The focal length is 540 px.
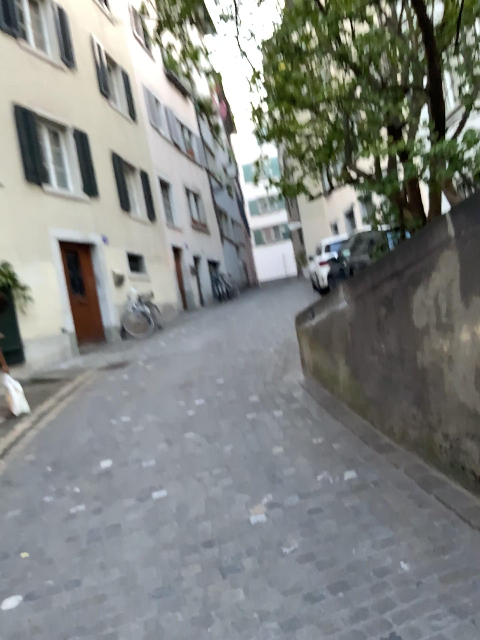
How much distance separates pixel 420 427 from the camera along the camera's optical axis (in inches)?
126

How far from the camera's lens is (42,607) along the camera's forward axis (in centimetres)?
251

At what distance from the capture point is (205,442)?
13.9 feet

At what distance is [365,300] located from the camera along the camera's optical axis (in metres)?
3.91

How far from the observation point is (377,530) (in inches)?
102

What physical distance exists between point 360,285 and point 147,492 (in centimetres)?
212

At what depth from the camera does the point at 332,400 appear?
454cm

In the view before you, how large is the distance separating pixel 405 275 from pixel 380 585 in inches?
68.1

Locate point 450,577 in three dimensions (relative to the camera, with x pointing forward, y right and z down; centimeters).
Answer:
(218, 86, 108)

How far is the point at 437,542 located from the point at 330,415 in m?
1.88

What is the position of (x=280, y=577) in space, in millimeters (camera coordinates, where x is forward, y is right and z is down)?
(2381, 183, 1173)

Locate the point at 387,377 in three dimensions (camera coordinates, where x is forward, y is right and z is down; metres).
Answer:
(3.60, 1.00, 0.43)

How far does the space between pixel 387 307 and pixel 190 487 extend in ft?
5.68

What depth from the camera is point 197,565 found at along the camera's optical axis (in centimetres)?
261

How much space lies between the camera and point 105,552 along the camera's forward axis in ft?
9.51

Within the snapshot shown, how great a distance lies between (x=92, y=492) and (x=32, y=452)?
4.54 ft

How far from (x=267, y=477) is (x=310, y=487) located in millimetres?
350

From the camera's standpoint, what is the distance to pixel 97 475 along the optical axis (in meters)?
3.95
